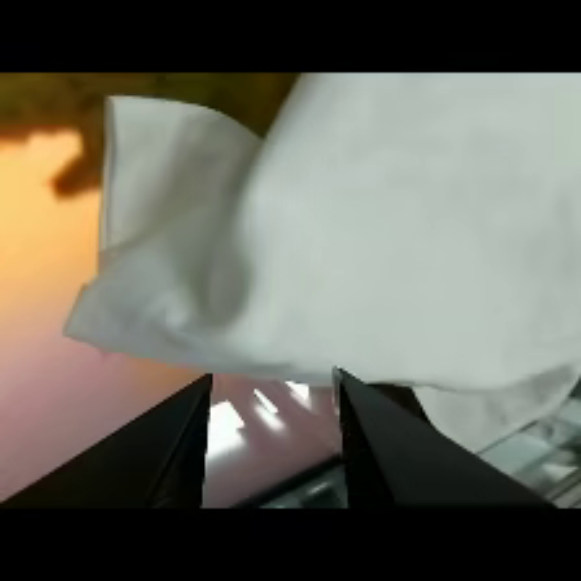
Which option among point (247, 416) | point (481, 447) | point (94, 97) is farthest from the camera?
point (481, 447)

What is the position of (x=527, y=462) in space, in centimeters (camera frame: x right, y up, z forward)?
(17.0, -10.8, 41.2)

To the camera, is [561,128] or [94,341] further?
[561,128]

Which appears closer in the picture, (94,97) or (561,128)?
(94,97)

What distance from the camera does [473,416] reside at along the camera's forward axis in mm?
354

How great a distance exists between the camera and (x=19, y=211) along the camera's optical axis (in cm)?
18.5

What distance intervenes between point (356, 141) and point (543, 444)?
27.9cm

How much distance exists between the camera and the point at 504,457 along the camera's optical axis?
394 millimetres

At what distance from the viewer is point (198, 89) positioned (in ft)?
0.655

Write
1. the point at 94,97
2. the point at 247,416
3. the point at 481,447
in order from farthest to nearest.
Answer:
the point at 481,447 → the point at 247,416 → the point at 94,97

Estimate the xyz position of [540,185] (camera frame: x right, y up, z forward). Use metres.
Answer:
(0.134, 0.057, 0.310)

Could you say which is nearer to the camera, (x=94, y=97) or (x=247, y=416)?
(x=94, y=97)

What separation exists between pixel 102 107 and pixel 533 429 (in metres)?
0.335

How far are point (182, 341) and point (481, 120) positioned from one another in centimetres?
16.2

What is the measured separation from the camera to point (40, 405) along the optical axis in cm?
21.4

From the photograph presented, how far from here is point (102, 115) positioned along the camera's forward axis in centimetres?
18.7

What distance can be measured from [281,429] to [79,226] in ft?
0.429

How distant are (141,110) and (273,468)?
0.551 feet

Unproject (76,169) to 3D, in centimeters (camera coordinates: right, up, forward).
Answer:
(-5.9, 4.0, 18.9)

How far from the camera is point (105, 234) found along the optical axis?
0.662 feet

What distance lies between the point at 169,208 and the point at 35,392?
0.077 metres

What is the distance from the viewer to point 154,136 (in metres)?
0.199

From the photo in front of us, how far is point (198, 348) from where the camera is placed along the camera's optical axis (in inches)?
8.94
